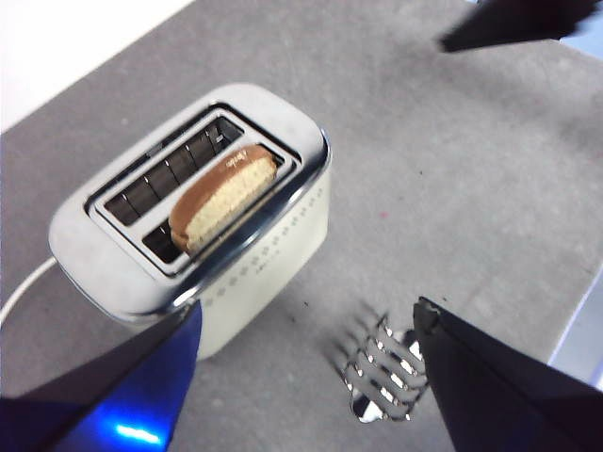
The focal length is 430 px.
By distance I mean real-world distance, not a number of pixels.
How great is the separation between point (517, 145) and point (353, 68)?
0.931 ft

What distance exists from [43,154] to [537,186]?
0.707 m

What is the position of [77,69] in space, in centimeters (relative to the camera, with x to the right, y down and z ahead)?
(-37.4, -25.6, 69.7)

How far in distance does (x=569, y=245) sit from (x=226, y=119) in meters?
0.452

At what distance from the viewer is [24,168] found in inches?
24.56

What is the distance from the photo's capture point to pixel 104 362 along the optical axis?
0.075 m

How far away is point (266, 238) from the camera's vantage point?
378mm

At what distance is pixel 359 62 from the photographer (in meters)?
0.716

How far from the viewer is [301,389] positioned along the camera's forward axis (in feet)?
1.555

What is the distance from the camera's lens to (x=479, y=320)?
0.506 meters

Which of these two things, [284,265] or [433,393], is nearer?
[433,393]

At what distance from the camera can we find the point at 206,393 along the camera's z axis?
8.7cm

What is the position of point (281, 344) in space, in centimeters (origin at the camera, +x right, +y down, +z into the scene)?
(-3.2, 13.7, 49.8)

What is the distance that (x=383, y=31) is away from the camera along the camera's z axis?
75.1 centimetres

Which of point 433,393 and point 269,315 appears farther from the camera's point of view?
point 269,315

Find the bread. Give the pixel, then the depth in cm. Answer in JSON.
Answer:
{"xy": [224, 183], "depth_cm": 33.5}

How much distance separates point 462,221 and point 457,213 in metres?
0.014

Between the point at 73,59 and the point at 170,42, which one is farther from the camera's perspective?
the point at 170,42
